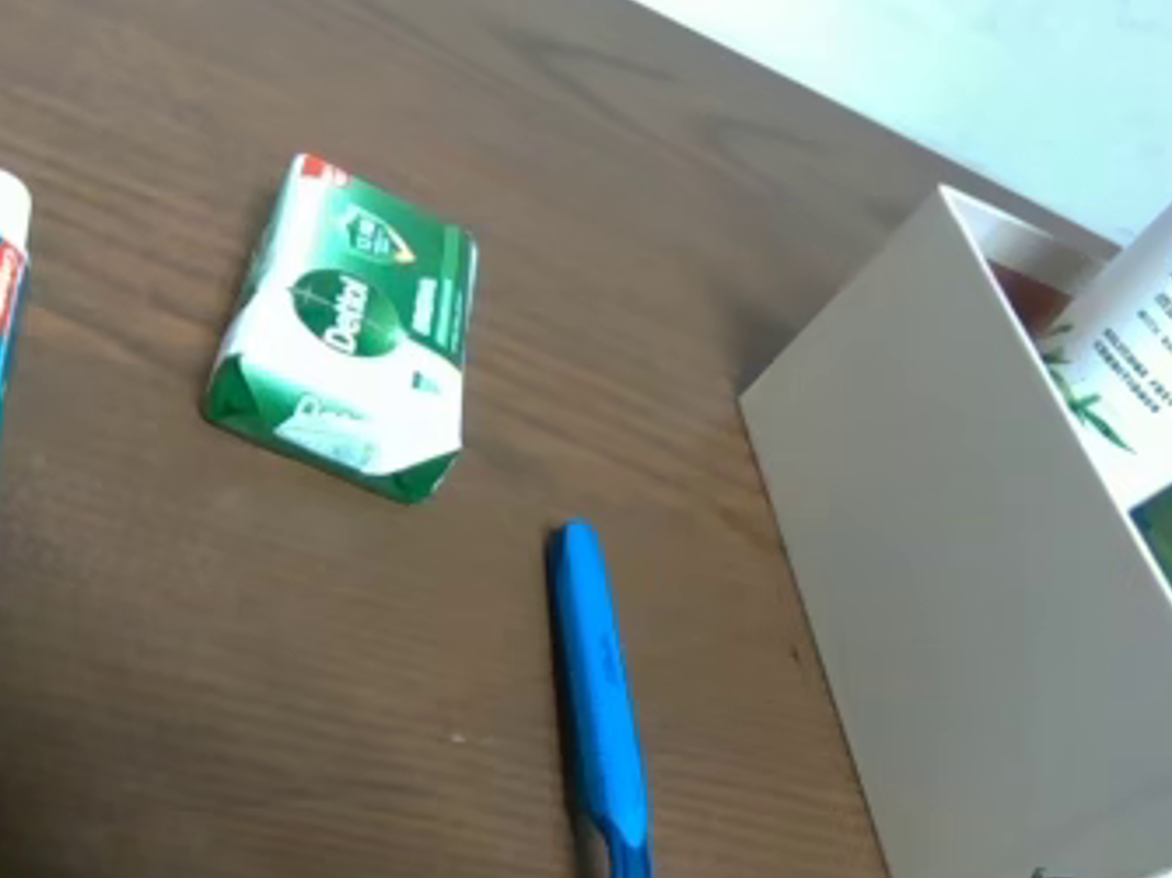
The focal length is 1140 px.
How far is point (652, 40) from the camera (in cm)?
53.6
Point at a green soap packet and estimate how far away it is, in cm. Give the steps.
Position in the image: (341, 365)
Edge pixels: (247, 284), (464, 371)
Apparent size = sqrt((464 - 247)^2 + (371 - 284)^2) = 234 px
Real size ≈ 5.5 cm
Distance = focal length * real size / apparent size = 1140 * 5.5 / 234 = 26.8 cm
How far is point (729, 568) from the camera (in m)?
0.32
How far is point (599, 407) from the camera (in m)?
0.34
